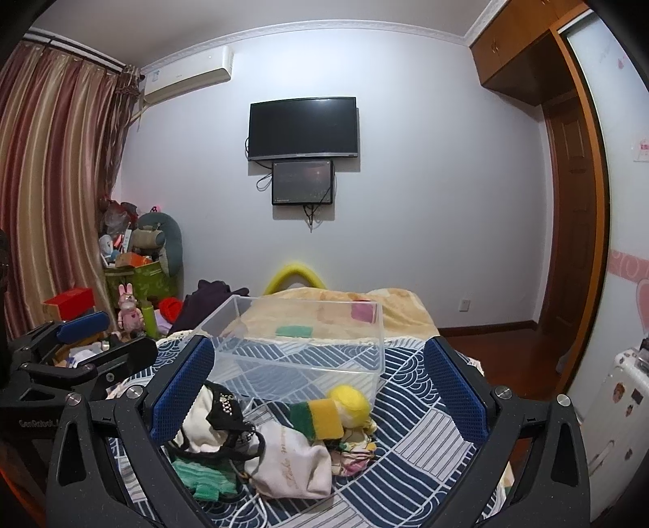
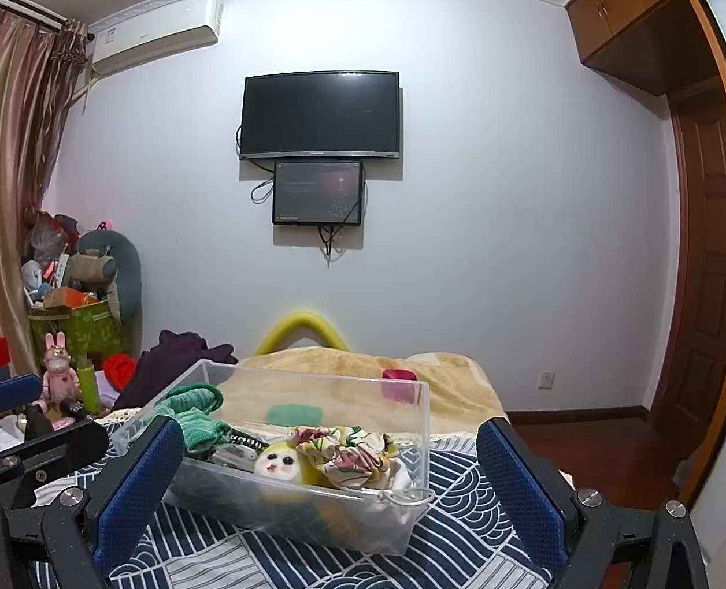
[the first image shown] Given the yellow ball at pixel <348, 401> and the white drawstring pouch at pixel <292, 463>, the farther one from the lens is the yellow ball.
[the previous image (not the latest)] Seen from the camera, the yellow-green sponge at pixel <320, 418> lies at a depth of 18.5 centimetres.
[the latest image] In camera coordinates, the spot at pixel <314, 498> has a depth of 20.7 centimetres.
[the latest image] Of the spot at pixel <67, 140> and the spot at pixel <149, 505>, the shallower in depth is the spot at pixel <149, 505>.
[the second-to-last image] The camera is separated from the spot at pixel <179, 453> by 17.4 centimetres.
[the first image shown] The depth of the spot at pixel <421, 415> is 24.1 centimetres.
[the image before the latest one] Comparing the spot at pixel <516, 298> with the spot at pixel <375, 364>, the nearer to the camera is the spot at pixel <375, 364>.
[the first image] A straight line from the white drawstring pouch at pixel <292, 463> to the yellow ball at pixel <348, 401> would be 8.3 centimetres long.
